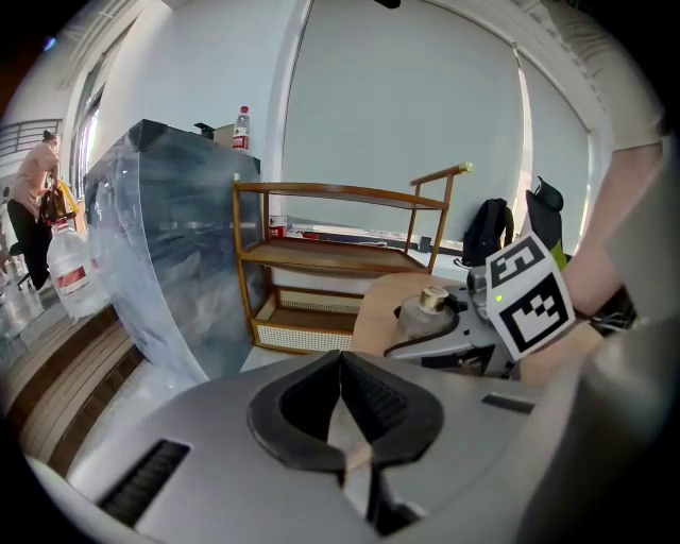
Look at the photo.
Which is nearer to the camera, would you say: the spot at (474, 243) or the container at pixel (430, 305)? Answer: container at pixel (430, 305)
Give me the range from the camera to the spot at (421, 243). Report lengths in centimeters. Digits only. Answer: 101.8
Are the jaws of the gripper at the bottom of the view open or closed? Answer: Closed or nearly closed
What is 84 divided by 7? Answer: 84 divided by 7 is 12.
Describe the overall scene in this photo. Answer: A wide, fisheye view shows a bright room with pale walls and large covered windows. A tiered shelf stands in the middle beside a tall grey block, with a person on the far left and a backpack on the right. In front of the shelf, a second gripper bearing black-and-white markers is next to a small jar on a round table.
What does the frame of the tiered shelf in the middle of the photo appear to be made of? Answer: Brown wood
